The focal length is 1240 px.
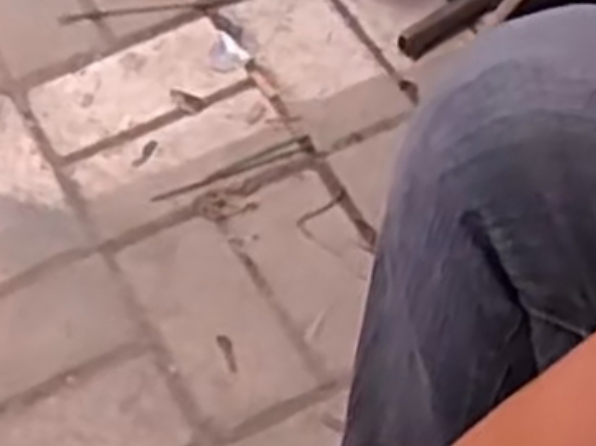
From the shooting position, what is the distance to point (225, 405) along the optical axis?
35.90 inches

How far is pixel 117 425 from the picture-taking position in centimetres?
90.0

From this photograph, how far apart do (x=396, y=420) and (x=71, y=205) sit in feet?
1.586

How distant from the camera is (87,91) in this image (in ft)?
3.584

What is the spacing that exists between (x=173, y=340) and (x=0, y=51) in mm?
330

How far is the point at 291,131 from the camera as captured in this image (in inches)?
41.65

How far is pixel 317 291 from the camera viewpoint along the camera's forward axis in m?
0.967

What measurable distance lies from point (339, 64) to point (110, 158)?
0.215 m

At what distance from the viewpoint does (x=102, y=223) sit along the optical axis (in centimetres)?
100.8

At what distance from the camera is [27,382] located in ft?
3.040

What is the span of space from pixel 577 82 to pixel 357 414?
207 millimetres

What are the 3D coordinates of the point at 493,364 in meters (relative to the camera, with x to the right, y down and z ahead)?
(0.083, 0.061, 0.528)

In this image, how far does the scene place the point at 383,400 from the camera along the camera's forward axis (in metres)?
0.604

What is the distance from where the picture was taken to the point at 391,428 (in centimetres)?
60.9

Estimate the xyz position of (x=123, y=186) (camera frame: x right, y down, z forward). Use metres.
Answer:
(-0.145, -0.030, 1.031)

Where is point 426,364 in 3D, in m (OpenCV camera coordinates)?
(0.057, 0.064, 0.554)
